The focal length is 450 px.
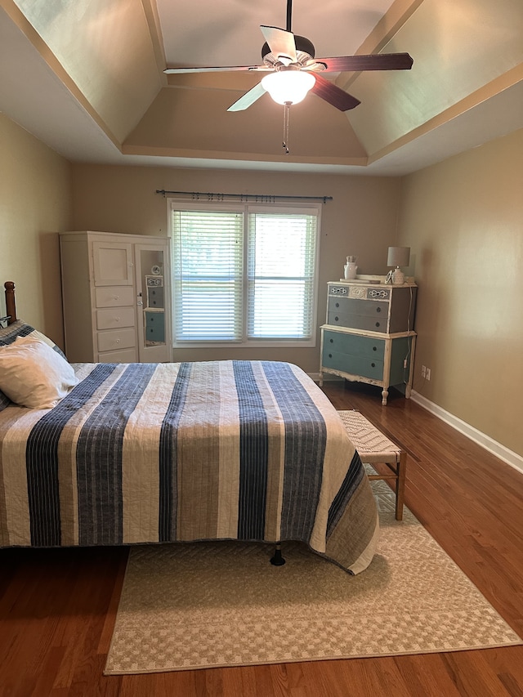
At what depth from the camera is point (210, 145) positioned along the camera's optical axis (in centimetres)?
446

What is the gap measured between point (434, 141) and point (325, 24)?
1.27 metres

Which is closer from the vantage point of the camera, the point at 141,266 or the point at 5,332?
the point at 5,332

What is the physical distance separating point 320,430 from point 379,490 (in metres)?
1.12

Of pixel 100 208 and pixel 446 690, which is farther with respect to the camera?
pixel 100 208

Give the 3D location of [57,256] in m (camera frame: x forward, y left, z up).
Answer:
(4.32, 1.94, 0.87)

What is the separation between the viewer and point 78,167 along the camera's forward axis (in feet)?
16.0

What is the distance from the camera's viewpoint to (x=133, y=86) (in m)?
3.59

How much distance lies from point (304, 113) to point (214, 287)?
6.76 feet

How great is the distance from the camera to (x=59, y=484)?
1.96m

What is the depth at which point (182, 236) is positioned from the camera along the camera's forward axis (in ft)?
16.9

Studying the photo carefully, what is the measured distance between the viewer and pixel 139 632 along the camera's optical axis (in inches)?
70.6

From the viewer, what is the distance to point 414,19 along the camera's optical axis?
2818 millimetres

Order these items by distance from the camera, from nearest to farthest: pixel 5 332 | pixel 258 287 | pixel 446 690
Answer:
pixel 446 690, pixel 5 332, pixel 258 287

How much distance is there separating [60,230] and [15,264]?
109 centimetres

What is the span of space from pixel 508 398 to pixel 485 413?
0.31m

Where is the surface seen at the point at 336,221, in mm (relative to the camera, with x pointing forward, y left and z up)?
(5336, -880, 1500)

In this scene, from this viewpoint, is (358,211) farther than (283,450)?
Yes

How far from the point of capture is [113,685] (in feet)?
5.16

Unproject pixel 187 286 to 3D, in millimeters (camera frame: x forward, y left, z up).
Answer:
(5289, 862, 724)

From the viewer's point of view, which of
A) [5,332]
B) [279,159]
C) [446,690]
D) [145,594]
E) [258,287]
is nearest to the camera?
[446,690]

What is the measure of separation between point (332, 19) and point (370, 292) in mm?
2438

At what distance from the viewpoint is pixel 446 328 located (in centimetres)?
434
